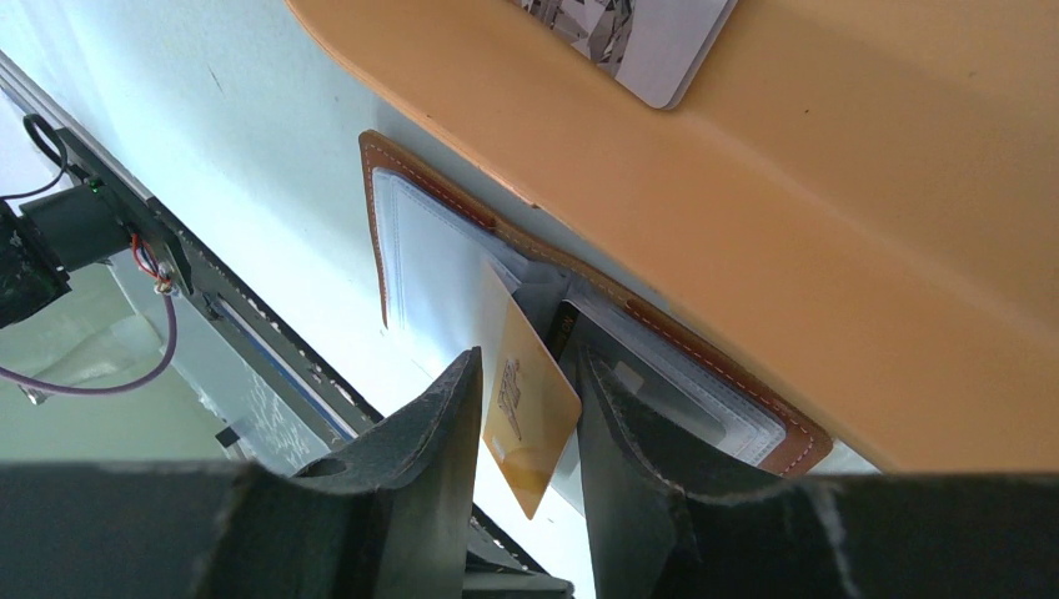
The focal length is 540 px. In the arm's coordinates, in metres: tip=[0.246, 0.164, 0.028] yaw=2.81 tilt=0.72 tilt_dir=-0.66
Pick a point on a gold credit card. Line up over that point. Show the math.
Gold credit card: pixel (531, 418)
Going straight down, the gripper lands at: (529, 359)
Offset right in the picture ≈ 0.002 m
Offset up in the picture ≈ -0.022 m
Picture right, in the arm's axes = (cos(yaw), sin(yaw)) = (cos(2.81), sin(2.81)) = (-0.946, 0.326)
Picture up, in the arm's axes = (-sin(yaw), cos(yaw)) = (-0.326, -0.946)
Move = offset right × picture right + offset up × picture up = 0.002 × (-0.946, 0.326) + (-0.022) × (-0.326, -0.946) = (0.005, 0.021) m
New position = tip + move = (0.246, 0.164) + (0.005, 0.021) = (0.251, 0.185) m
Length of the move = √(0.005² + 0.021²) = 0.022 m
Lined up already (within 0.02 m)? 0.022 ≥ 0.02, so no
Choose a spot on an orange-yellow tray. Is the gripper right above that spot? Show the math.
Orange-yellow tray: pixel (812, 212)
Going straight down, the gripper lands at: (529, 359)
Offset right in the picture ≈ 0.053 m
Offset up in the picture ≈ 0.061 m
Picture right, in the arm's axes = (cos(yaw), sin(yaw)) = (cos(2.81), sin(2.81)) = (-0.946, 0.326)
Picture up, in the arm's axes = (-sin(yaw), cos(yaw)) = (-0.326, -0.946)
Move = offset right × picture right + offset up × picture up = 0.053 × (-0.946, 0.326) + 0.061 × (-0.326, -0.946) = (-0.070, -0.040) m
New position = tip + move = (0.246, 0.164) + (-0.070, -0.040) = (0.176, 0.124) m
Length of the move = √((-0.070)² + (-0.040)²) = 0.081 m
Lined up (within 0.02 m)? 0.081 ≥ 0.02, so no
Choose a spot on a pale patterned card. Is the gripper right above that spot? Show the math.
Pale patterned card: pixel (637, 38)
Going straight down, the gripper lands at: (529, 359)
Offset right in the picture ≈ 0.017 m
Offset up in the picture ≈ 0.084 m
Picture right, in the arm's axes = (cos(yaw), sin(yaw)) = (cos(2.81), sin(2.81)) = (-0.946, 0.326)
Picture up, in the arm's axes = (-sin(yaw), cos(yaw)) = (-0.326, -0.946)
Move = offset right × picture right + offset up × picture up = 0.017 × (-0.946, 0.326) + 0.084 × (-0.326, -0.946) = (-0.043, -0.074) m
New position = tip + move = (0.246, 0.164) + (-0.043, -0.074) = (0.203, 0.090) m
Length of the move = √((-0.043)² + (-0.074)²) = 0.086 m
Lined up (within 0.02 m)? 0.086 ≥ 0.02, so no
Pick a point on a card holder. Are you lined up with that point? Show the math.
Card holder: pixel (372, 212)
Going straight down, the gripper lands at: (529, 359)
Offset right in the picture ≈ -0.079 m
Offset up in the picture ≈ 0.014 m
Picture right, in the arm's axes = (cos(yaw), sin(yaw)) = (cos(2.81), sin(2.81)) = (-0.946, 0.326)
Picture up, in the arm's axes = (-sin(yaw), cos(yaw)) = (-0.326, -0.946)
Move = offset right × picture right + offset up × picture up = -0.079 × (-0.946, 0.326) + 0.014 × (-0.326, -0.946) = (0.070, -0.039) m
New position = tip + move = (0.246, 0.164) + (0.070, -0.039) = (0.316, 0.125) m
Length of the move = √(0.070² + (-0.039)²) = 0.080 m
Lined up (within 0.02 m)? 0.080 ≥ 0.02, so no
